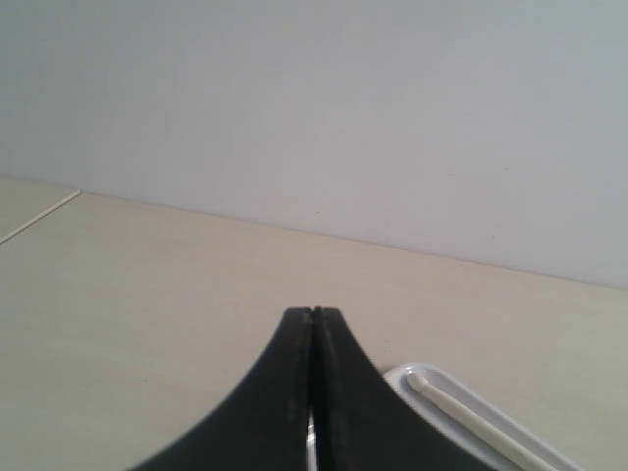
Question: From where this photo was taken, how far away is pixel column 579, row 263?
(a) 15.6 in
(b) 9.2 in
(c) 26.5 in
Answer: (c)

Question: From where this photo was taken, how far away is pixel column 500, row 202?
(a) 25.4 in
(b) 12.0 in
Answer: (a)

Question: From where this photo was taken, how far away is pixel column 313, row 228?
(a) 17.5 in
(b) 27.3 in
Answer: (b)

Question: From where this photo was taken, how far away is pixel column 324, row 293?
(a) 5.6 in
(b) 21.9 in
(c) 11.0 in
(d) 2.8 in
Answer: (b)

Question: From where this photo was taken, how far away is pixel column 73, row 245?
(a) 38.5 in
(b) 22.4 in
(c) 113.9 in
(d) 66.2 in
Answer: (b)

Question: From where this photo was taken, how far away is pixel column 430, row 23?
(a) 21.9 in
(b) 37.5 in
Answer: (a)

